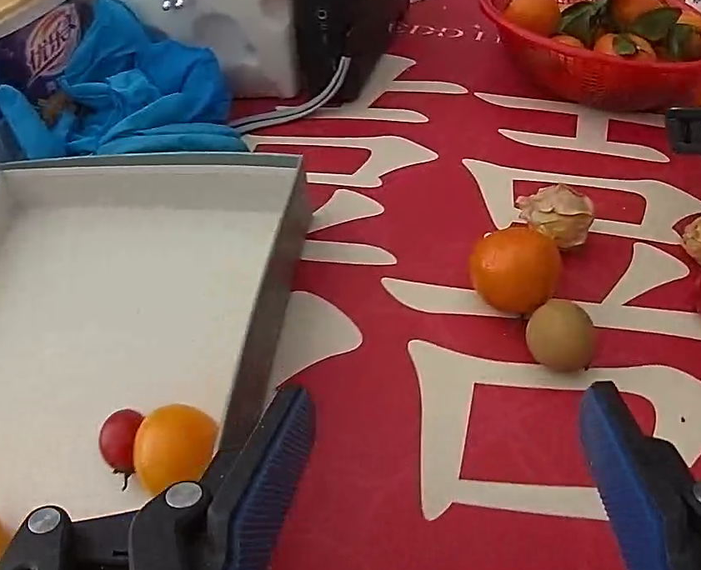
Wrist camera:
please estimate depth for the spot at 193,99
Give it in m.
Maybe 0.274 meters.
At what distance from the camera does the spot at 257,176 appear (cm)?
23.4 centimeters from the camera.
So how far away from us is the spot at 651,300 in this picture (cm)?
19.2 centimeters from the camera.
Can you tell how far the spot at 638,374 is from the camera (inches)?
About 6.8 inches.
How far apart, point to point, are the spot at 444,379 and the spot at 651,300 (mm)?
Approximately 97 millimeters.
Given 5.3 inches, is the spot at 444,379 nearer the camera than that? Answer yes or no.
no
